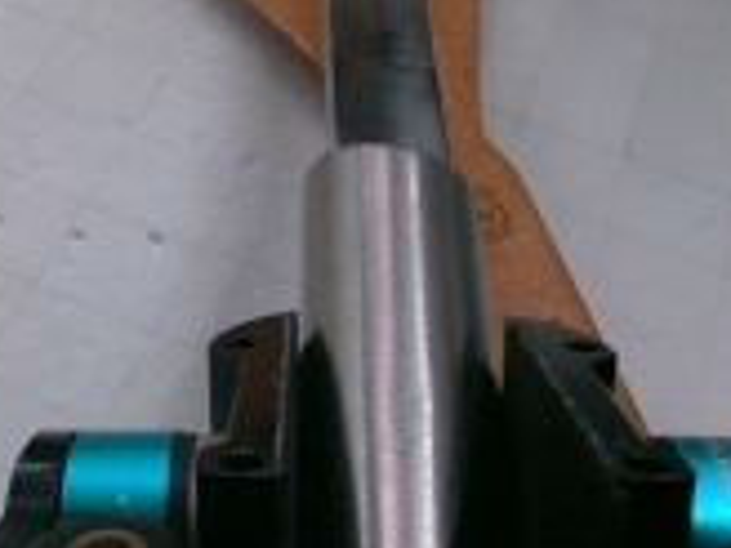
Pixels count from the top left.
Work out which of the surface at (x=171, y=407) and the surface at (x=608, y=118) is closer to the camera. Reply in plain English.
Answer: That's the surface at (x=171, y=407).
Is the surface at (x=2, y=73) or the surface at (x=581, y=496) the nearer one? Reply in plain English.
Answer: It looks like the surface at (x=581, y=496) is nearer.
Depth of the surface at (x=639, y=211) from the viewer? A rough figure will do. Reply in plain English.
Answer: About 20 cm from the camera.
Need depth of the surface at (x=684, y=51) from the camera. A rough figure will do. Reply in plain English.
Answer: It's roughly 23 cm from the lens.
